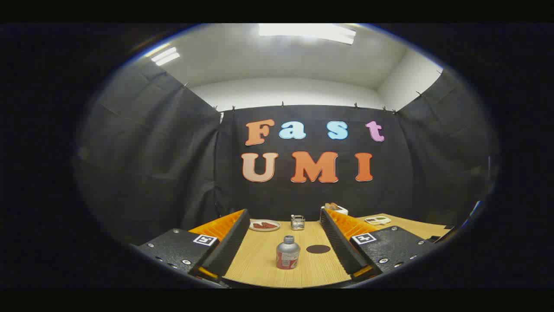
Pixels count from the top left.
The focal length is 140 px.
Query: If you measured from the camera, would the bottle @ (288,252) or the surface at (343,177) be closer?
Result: Looks like the bottle @ (288,252).
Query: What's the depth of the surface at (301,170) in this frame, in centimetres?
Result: Maybe 103.3 centimetres.
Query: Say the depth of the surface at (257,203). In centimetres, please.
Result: It's about 104.7 centimetres away.
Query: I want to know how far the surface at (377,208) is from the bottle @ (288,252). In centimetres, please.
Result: Around 94.1 centimetres.
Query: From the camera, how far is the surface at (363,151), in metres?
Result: Looks like 0.985 metres.
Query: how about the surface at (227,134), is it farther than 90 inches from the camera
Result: No.
